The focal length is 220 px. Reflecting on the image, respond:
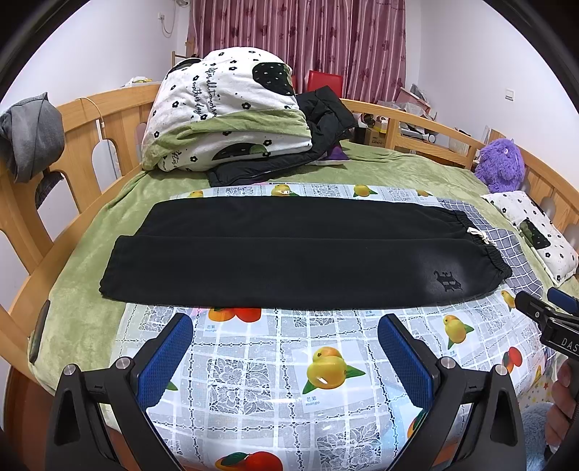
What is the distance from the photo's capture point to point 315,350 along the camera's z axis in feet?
0.943

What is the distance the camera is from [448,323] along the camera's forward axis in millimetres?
309

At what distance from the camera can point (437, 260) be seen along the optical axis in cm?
39.7

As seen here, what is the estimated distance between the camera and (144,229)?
47.0cm

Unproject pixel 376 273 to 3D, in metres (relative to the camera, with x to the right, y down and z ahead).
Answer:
(0.161, 0.039, 0.376)

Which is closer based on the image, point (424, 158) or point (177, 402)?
point (177, 402)

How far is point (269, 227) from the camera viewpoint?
485mm

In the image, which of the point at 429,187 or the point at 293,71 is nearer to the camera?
the point at 429,187

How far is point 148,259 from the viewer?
372mm

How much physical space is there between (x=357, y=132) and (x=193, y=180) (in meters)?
1.646

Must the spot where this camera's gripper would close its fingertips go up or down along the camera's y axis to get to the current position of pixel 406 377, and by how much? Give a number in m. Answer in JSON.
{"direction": "down", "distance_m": 0.019}

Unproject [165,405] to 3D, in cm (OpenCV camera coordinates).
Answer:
(-15.3, 19.5, 20.4)

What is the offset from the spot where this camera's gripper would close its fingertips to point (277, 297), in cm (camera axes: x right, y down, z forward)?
(-1.2, 3.7, 21.6)

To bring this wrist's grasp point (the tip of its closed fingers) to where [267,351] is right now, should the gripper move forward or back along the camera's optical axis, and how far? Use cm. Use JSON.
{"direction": "forward", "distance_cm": 15.3}

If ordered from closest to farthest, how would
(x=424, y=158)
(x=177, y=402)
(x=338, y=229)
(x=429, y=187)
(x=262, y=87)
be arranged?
(x=177, y=402), (x=338, y=229), (x=262, y=87), (x=429, y=187), (x=424, y=158)

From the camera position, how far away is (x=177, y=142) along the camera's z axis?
23.84 inches

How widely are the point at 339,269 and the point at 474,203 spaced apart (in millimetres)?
879

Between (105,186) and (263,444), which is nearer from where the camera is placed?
(263,444)

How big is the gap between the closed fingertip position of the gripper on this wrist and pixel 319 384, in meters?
0.184

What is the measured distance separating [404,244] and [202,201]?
1.604 feet

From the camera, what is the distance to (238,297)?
34.3 centimetres

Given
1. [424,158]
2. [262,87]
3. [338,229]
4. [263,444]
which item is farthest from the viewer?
[424,158]

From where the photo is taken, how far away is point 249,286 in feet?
1.167

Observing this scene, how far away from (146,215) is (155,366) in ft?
1.919

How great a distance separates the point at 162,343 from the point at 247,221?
43.5 centimetres

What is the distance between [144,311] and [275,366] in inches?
9.23

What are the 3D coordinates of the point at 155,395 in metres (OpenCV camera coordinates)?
(-0.052, 0.057, 0.064)
